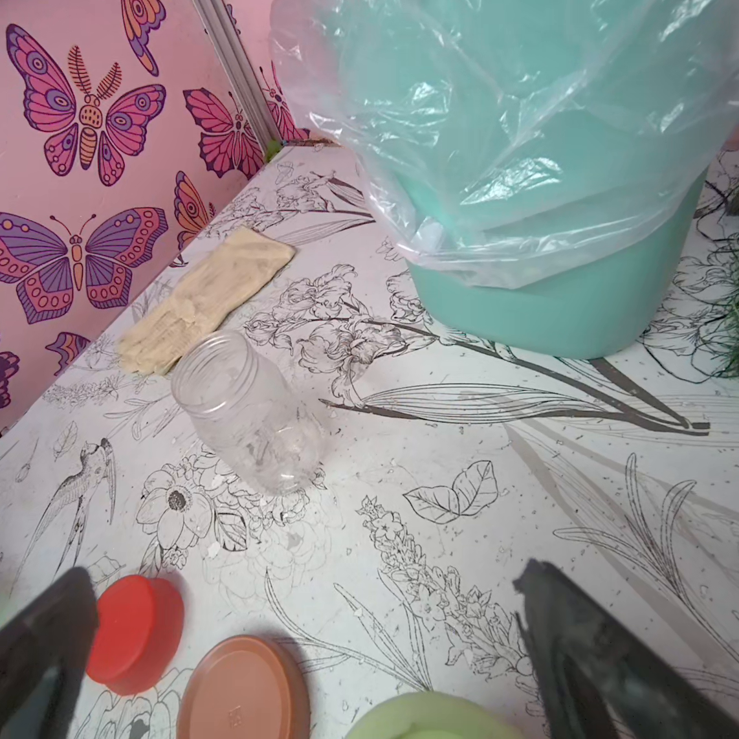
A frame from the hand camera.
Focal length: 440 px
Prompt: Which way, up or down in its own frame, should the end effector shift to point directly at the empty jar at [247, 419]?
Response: down

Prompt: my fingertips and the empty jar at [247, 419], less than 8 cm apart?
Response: no

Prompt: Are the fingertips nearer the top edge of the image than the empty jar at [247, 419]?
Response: no

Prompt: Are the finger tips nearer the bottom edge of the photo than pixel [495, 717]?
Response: no

